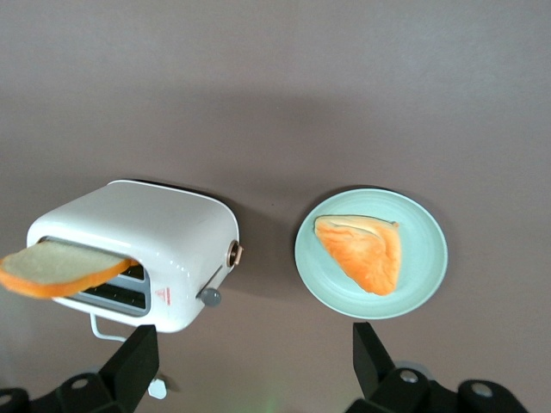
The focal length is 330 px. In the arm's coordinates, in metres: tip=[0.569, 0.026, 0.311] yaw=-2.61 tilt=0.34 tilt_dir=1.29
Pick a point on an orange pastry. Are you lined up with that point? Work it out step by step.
Orange pastry: at (366, 251)
Going straight down, the gripper lands at: (330, 166)
Gap right in the image ≈ 0.053 m
Gap up in the image ≈ -0.097 m
Image right, in the arm's axes = (cos(yaw), sin(yaw)) = (cos(-2.61), sin(-2.61)) = (-0.862, -0.507)
Image up, in the arm's axes = (-sin(yaw), cos(yaw)) = (0.507, -0.862)
Move = gap right · image right + gap up · image up = 0.053 · (-0.862, -0.507) + (-0.097) · (0.507, -0.862) = (-0.095, 0.057) m
Target = tip + move = (0.569, 0.026) + (-0.095, 0.057) = (0.474, 0.083) m
Length of the move = √((-0.095)² + 0.057²) = 0.111 m
Lined up (within 0.02 m)? 0.111 ≥ 0.02, so no
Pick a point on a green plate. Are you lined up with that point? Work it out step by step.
Green plate: at (430, 259)
Going straight down, the gripper lands at: (330, 166)
Gap right in the image ≈ 0.138 m
Gap up in the image ≈ -0.120 m
Image right, in the arm's axes = (cos(yaw), sin(yaw)) = (cos(-2.61), sin(-2.61)) = (-0.862, -0.507)
Image up, in the arm's axes = (-sin(yaw), cos(yaw)) = (0.507, -0.862)
Move = gap right · image right + gap up · image up = 0.138 · (-0.862, -0.507) + (-0.120) · (0.507, -0.862) = (-0.180, 0.033) m
Target = tip + move = (0.569, 0.026) + (-0.180, 0.033) = (0.389, 0.059) m
Length of the move = √((-0.180)² + 0.033²) = 0.183 m
Lined up (within 0.02 m)? 0.183 ≥ 0.02, so no
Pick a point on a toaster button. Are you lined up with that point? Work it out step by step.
Toaster button: at (208, 297)
Going straight down, the gripper lands at: (330, 166)
Gap right in the image ≈ -0.119 m
Gap up in the image ≈ -0.123 m
Image right, in the arm's axes = (cos(yaw), sin(yaw)) = (cos(-2.61), sin(-2.61)) = (-0.862, -0.507)
Image up, in the arm's axes = (-sin(yaw), cos(yaw)) = (0.507, -0.862)
Move = gap right · image right + gap up · image up = -0.119 · (-0.862, -0.507) + (-0.123) · (0.507, -0.862) = (0.040, 0.166) m
Target = tip + move = (0.569, 0.026) + (0.040, 0.166) = (0.609, 0.192) m
Length of the move = √(0.040² + 0.166²) = 0.171 m
Lined up (within 0.02 m)? 0.171 ≥ 0.02, so no
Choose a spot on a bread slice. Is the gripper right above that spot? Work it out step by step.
Bread slice: at (60, 269)
Going straight down, the gripper lands at: (330, 166)
Gap right in the image ≈ -0.248 m
Gap up in the image ≈ -0.067 m
Image right, in the arm's axes = (cos(yaw), sin(yaw)) = (cos(-2.61), sin(-2.61)) = (-0.862, -0.507)
Image up, in the arm's axes = (-sin(yaw), cos(yaw)) = (0.507, -0.862)
Move = gap right · image right + gap up · image up = -0.248 · (-0.862, -0.507) + (-0.067) · (0.507, -0.862) = (0.180, 0.183) m
Target = tip + move = (0.569, 0.026) + (0.180, 0.183) = (0.749, 0.209) m
Length of the move = √(0.180² + 0.183²) = 0.257 m
Lined up (within 0.02 m)? 0.257 ≥ 0.02, so no
